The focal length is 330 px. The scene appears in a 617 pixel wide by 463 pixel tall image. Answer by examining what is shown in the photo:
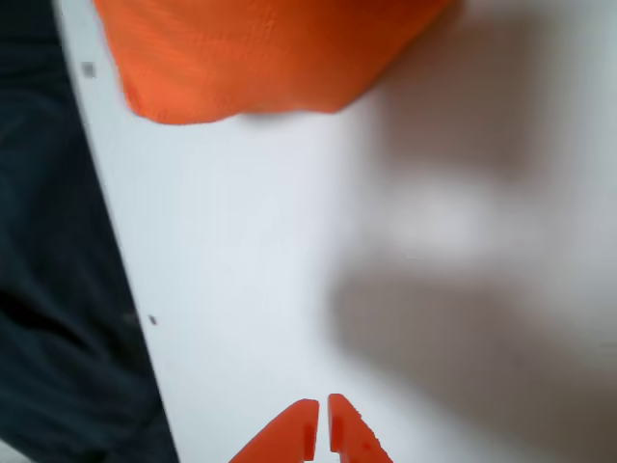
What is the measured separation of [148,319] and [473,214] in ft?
0.578

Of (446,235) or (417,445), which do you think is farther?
(417,445)

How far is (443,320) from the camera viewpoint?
3.16 inches

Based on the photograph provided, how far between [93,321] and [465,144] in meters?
0.279

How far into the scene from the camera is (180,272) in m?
0.145

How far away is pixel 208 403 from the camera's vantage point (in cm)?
17.9

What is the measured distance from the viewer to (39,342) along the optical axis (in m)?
0.256

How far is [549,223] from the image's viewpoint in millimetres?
60

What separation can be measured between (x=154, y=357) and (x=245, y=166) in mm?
155

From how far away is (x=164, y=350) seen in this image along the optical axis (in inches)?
7.39

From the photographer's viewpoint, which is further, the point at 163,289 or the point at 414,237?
the point at 163,289

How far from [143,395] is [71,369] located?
0.060m

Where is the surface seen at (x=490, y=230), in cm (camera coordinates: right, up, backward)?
(3.6, 0.1, -6.7)

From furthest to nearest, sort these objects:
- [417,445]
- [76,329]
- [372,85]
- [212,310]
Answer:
[76,329]
[212,310]
[417,445]
[372,85]

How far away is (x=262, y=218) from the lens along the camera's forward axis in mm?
103

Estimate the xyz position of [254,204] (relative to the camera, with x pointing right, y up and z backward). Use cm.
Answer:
(-1.6, 1.0, -10.3)

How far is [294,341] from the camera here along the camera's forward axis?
0.117 meters
